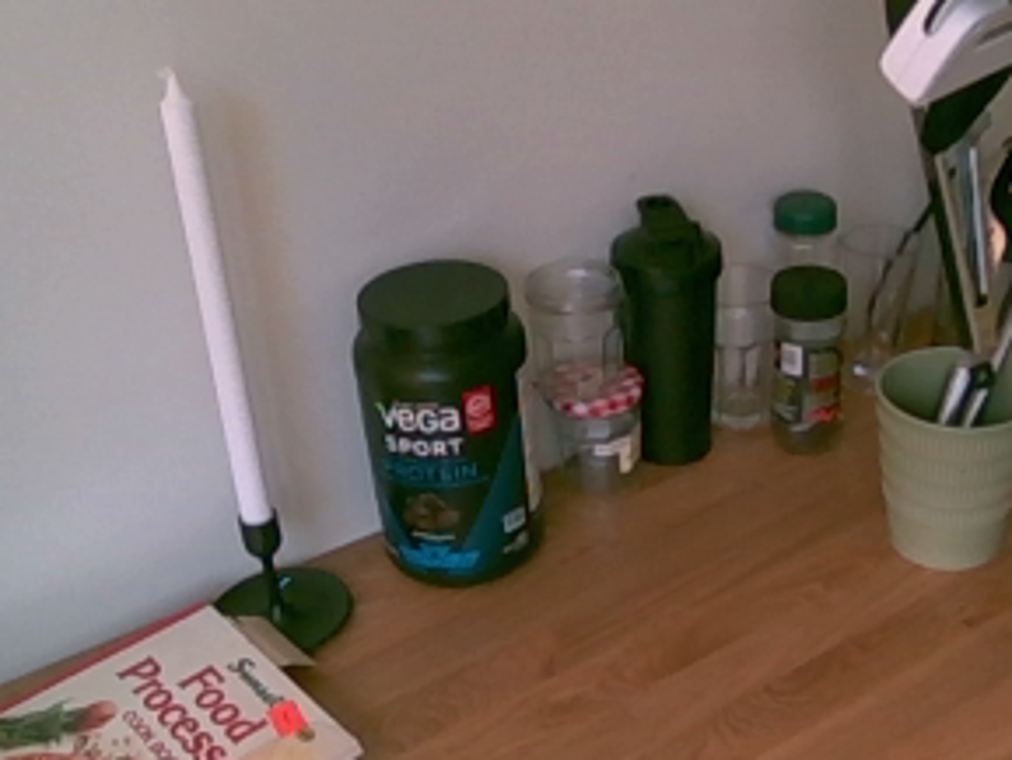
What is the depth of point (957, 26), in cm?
77.3
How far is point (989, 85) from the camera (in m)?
0.892
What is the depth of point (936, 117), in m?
0.925
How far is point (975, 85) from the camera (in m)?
0.876
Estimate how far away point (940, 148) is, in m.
0.940
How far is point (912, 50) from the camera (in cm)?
79.8
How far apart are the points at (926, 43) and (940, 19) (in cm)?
1.9
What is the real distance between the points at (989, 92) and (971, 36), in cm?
12.6
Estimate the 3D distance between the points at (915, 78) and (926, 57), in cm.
1.5
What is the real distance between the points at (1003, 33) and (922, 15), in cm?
6.2
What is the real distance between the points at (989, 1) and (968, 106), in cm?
13.1
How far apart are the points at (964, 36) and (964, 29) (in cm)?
0.6
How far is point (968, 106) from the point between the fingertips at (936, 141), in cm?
5.5
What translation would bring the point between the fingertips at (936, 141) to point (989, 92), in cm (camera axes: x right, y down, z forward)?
2.5, -2.3, -4.9
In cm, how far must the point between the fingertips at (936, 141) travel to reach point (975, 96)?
6.5
